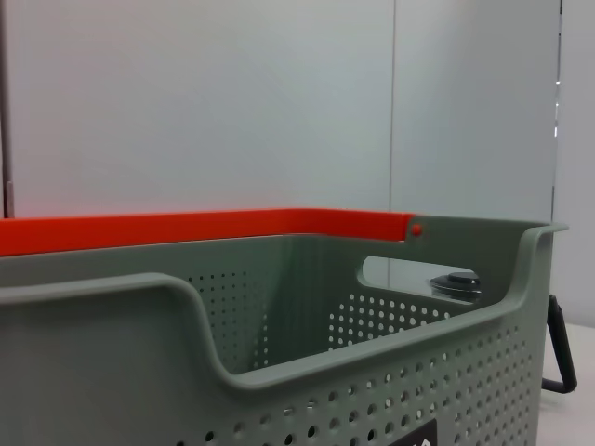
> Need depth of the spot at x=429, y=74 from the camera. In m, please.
Roughly 0.672 m.
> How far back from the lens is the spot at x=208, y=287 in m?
Roughly 0.466 m.
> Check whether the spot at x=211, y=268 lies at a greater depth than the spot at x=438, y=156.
Nope.
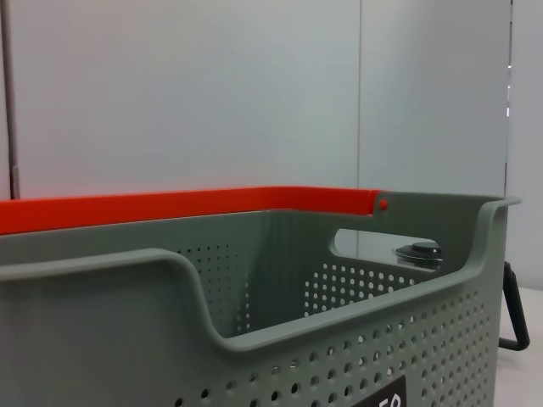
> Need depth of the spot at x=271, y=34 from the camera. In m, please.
Roughly 0.535 m.
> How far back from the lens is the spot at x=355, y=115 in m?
Roughly 0.635 m.
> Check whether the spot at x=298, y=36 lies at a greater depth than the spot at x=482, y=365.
Yep.
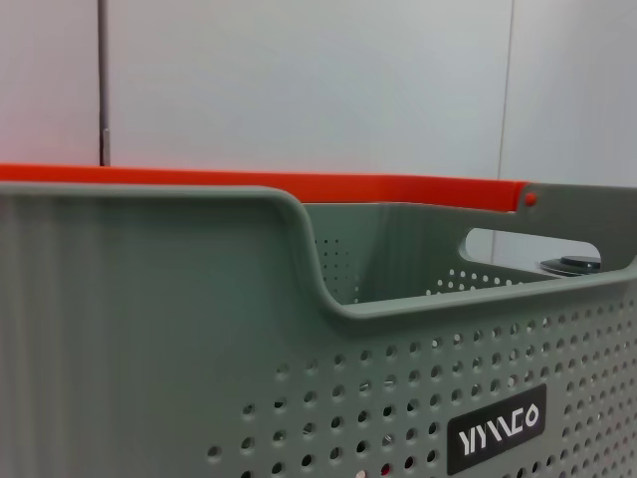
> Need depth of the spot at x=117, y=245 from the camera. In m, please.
Roughly 0.149 m.
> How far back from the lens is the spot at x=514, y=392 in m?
Roughly 0.238 m.
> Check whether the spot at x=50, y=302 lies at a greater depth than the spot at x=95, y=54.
Nope.
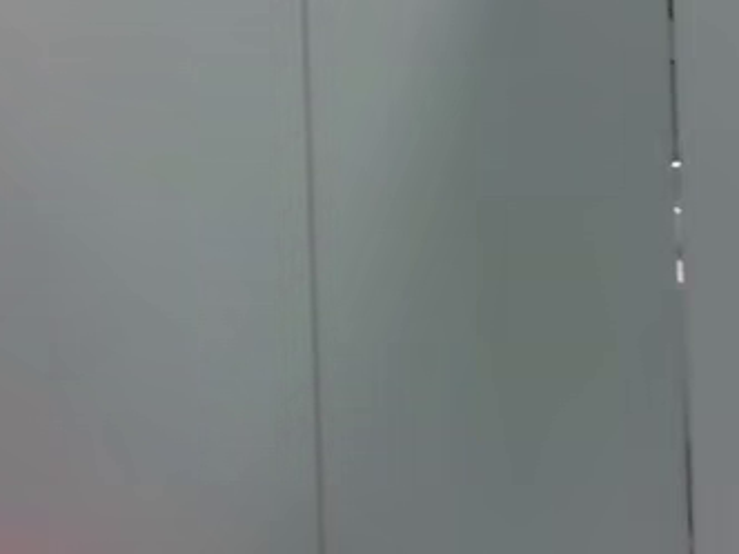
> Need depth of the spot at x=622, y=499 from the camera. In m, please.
Roughly 0.873 m.
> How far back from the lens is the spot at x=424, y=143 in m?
Roughly 0.715 m.
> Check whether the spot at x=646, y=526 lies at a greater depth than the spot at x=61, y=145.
Yep.
